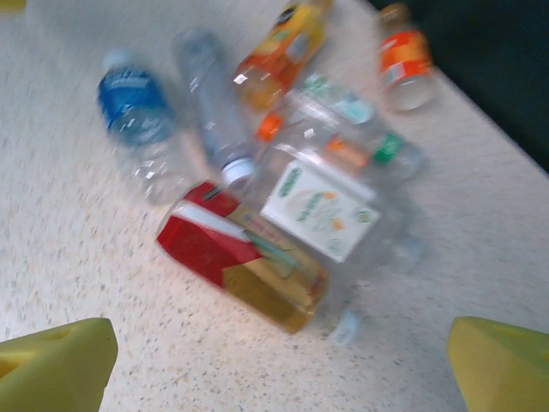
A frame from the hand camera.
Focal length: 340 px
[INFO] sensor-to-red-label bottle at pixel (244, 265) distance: 0.259 m
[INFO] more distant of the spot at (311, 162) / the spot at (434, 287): the spot at (434, 287)
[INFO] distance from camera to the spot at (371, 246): 0.290 m
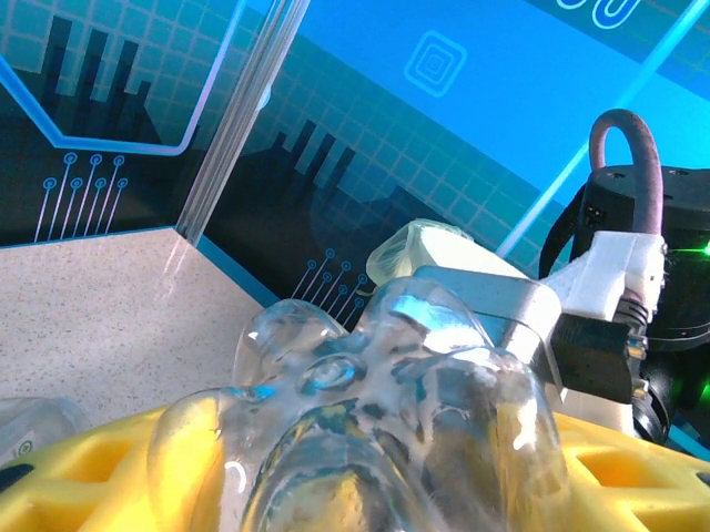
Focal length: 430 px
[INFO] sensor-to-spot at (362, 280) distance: 0.745 m
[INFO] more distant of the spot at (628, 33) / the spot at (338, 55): the spot at (338, 55)
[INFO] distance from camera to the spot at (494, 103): 0.610 m
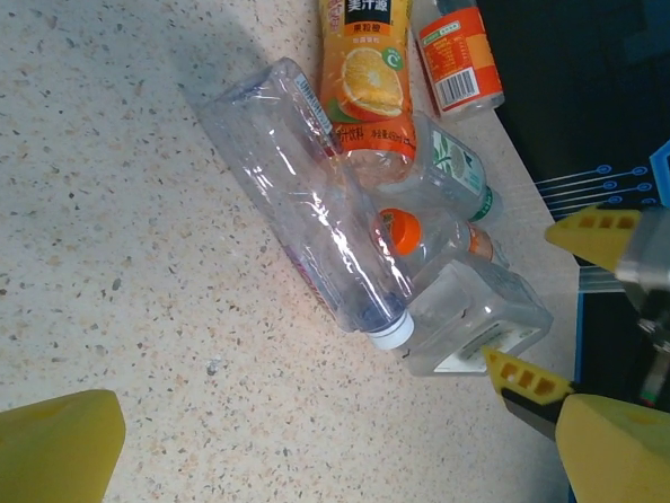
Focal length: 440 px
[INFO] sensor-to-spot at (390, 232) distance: 0.290 m
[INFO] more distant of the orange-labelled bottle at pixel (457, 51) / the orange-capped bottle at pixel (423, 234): the orange-labelled bottle
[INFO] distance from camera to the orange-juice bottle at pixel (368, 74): 0.260 m
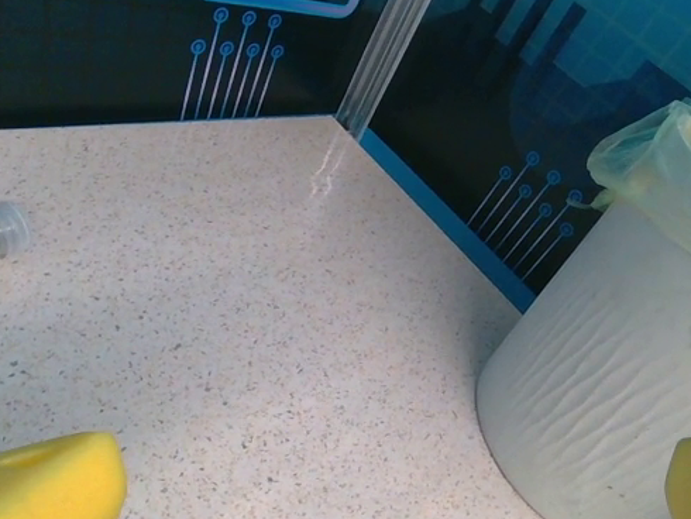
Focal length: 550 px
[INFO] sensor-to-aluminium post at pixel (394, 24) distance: 0.760 m
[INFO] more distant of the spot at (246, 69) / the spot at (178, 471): the spot at (246, 69)
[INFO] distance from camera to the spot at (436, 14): 0.735 m
